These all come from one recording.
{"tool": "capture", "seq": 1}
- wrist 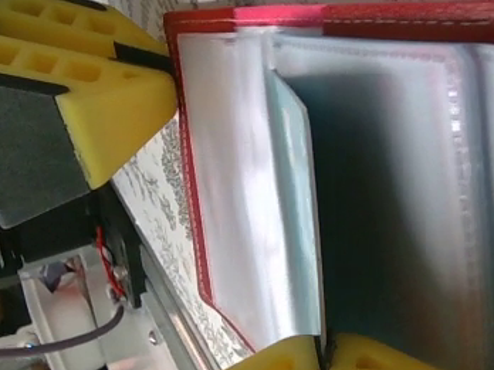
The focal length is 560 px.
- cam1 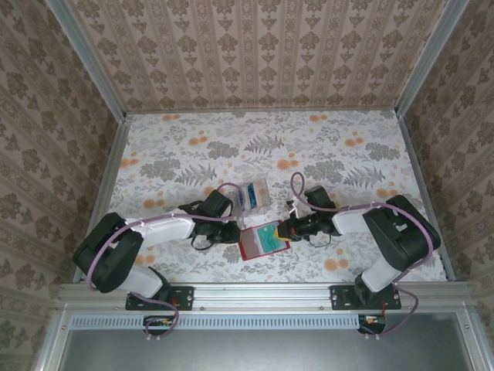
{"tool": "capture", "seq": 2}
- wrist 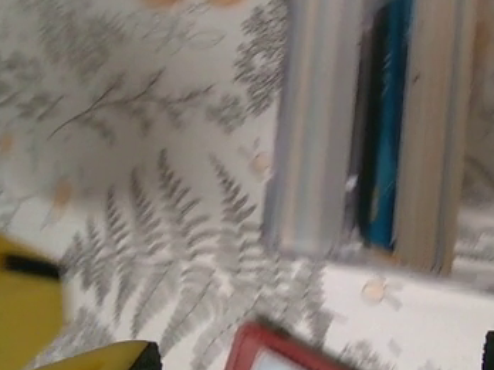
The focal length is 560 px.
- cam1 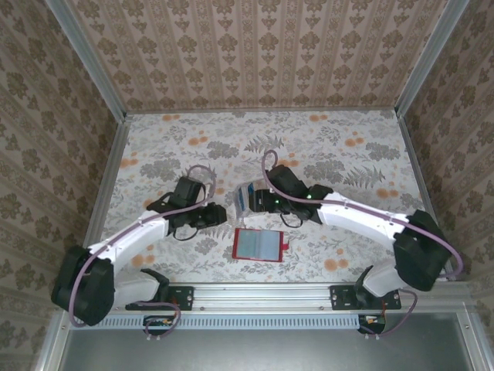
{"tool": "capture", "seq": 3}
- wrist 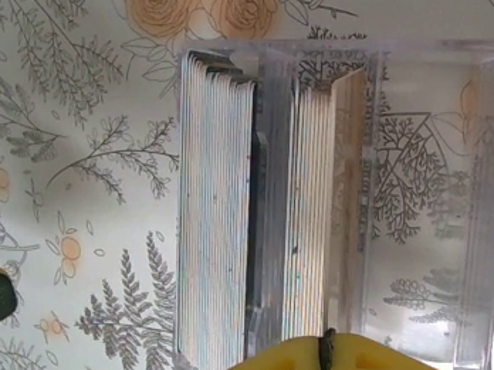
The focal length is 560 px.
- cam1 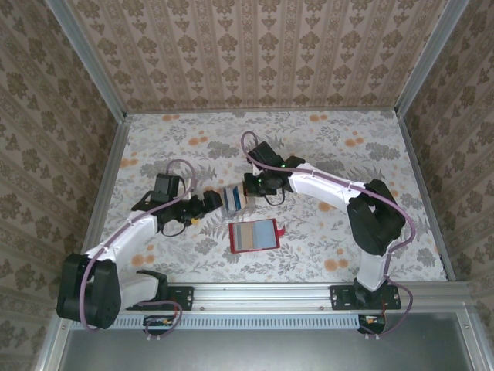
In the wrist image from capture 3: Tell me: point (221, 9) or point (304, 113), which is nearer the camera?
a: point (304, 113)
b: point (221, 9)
a: point (304, 113)
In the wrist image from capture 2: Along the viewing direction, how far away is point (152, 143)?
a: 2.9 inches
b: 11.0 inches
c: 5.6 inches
b: 11.0 inches
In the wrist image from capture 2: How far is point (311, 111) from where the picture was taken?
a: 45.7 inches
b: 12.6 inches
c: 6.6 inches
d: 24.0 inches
c: 6.6 inches
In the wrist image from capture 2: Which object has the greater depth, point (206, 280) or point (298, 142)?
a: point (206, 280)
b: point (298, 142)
a: point (206, 280)
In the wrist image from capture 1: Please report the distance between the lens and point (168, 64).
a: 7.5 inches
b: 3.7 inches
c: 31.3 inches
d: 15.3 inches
a: 7.5 inches
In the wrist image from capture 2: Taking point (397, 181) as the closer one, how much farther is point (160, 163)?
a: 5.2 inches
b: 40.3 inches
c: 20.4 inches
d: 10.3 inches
a: 5.2 inches
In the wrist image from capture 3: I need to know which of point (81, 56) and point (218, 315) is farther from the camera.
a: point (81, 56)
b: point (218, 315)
a: point (81, 56)
